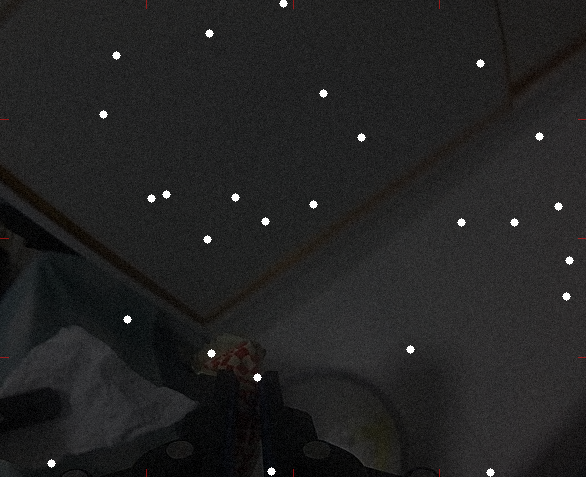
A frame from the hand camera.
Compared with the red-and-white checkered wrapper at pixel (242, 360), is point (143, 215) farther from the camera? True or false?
True.
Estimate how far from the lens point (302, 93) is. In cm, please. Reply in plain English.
About 41.5 centimeters.
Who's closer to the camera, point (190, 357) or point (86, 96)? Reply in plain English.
Point (86, 96), by the look of it.
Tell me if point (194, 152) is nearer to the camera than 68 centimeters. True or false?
True.
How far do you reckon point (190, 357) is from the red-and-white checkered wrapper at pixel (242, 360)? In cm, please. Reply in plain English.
It's about 57.2 centimeters.
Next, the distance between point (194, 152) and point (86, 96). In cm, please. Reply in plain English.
Around 14.9 centimeters, point to point.
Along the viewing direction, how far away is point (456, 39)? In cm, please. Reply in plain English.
45.2 centimeters from the camera.
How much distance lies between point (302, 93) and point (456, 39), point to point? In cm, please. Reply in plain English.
Just about 29.9 centimeters.
